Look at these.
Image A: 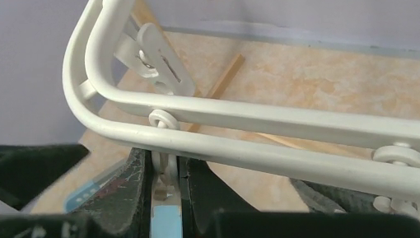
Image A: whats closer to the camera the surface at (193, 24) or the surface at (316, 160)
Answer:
surface at (316, 160)
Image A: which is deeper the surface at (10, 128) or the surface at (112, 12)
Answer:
surface at (10, 128)
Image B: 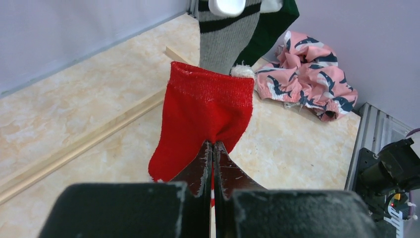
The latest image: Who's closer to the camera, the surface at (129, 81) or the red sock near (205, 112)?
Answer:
red sock near (205, 112)
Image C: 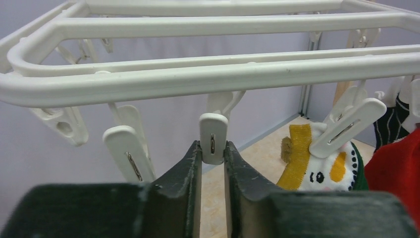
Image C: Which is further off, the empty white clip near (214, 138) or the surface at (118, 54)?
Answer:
surface at (118, 54)
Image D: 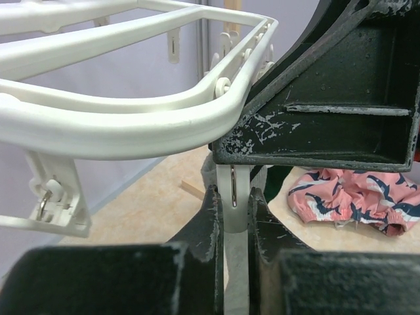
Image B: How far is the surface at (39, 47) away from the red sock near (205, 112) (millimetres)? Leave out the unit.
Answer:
542
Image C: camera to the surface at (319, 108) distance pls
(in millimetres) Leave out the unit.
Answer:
888
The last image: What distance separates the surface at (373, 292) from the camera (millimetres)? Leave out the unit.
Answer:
29
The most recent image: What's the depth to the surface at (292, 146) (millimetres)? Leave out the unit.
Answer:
115
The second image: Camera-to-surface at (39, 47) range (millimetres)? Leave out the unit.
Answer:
477
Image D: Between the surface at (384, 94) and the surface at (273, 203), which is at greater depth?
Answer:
surface at (273, 203)
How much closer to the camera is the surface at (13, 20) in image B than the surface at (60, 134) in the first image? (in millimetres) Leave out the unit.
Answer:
380
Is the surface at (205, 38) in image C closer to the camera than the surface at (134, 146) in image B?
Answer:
No
